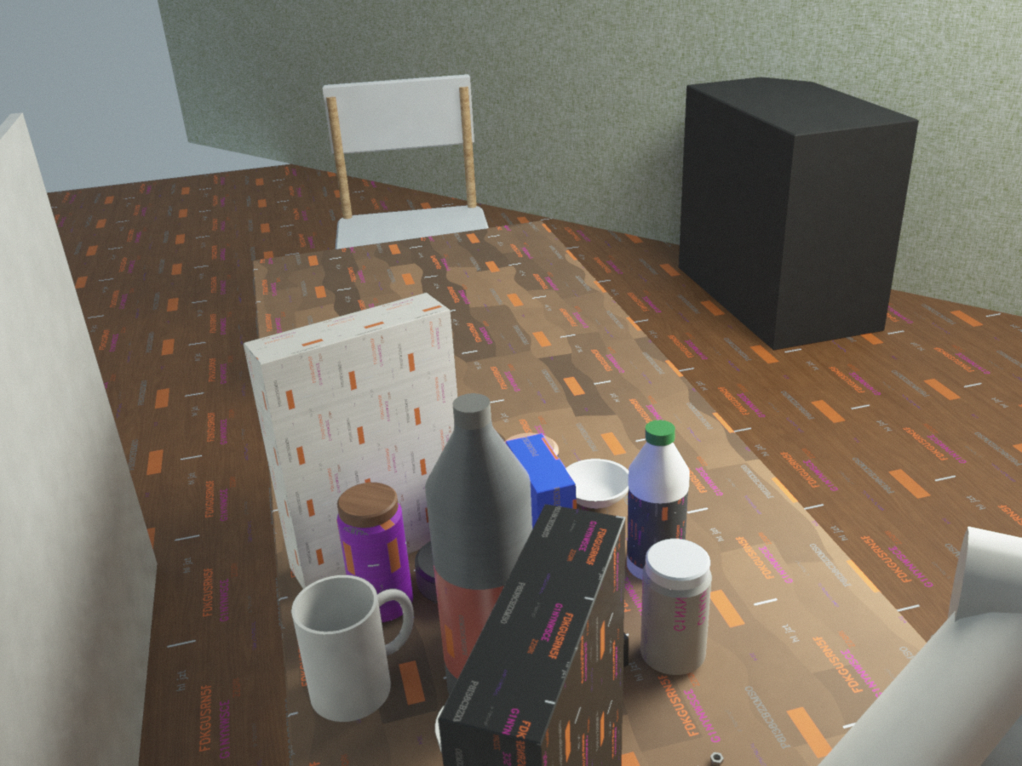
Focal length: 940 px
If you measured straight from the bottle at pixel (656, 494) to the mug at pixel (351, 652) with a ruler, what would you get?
That's roughly 33.8cm.
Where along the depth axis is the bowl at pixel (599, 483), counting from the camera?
The bowl at pixel (599, 483) sits about 116.6cm away.
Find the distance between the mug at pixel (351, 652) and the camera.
Around 82.9cm.
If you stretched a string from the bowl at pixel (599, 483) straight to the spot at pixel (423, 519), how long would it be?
23.5cm or so.
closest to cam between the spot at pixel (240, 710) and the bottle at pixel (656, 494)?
The bottle at pixel (656, 494) is in front.
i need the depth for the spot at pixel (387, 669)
Depth: 88.5cm.
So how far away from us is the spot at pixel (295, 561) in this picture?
Close to 101.7cm.
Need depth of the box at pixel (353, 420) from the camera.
Somewhere near 95.8cm.
